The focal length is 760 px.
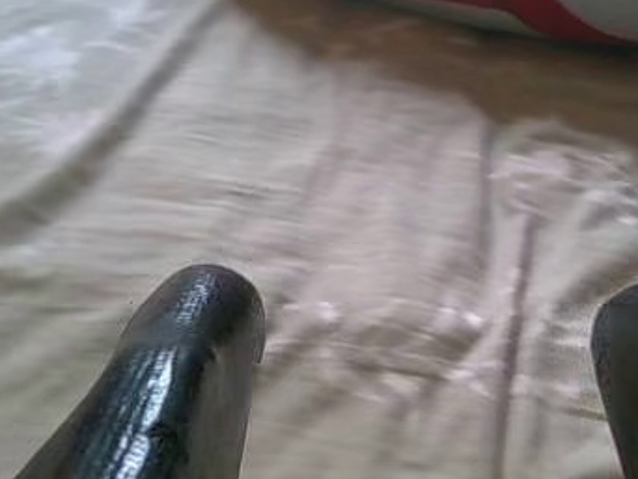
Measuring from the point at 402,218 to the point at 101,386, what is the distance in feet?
1.478

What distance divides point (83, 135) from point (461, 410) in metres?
0.325

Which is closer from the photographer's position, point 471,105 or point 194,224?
point 194,224

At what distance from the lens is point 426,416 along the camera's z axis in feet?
1.299

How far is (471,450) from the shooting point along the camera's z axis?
1.258 ft

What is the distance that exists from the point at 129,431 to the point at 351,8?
0.704 metres

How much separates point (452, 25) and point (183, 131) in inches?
11.97

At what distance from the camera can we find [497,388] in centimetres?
41.3

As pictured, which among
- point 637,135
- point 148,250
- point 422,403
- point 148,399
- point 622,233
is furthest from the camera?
point 637,135

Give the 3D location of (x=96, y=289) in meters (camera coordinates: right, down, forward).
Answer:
(-0.127, 0.029, 0.439)

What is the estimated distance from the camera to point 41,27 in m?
0.641

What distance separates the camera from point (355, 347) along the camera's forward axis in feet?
1.391

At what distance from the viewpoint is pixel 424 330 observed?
1.438ft

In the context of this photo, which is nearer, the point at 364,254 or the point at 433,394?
the point at 433,394

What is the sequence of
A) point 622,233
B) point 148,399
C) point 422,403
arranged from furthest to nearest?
point 622,233, point 422,403, point 148,399

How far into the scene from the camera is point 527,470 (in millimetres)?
378

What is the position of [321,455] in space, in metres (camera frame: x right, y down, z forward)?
(0.001, 0.109, 0.374)

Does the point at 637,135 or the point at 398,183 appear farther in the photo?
the point at 637,135

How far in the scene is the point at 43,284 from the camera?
0.439 m

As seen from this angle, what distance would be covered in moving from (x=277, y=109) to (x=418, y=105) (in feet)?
0.388

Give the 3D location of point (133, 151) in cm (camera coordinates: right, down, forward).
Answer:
(-12.8, -6.0, 53.7)

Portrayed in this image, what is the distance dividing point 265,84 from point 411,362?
0.292 meters

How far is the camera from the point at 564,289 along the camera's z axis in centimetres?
47.8
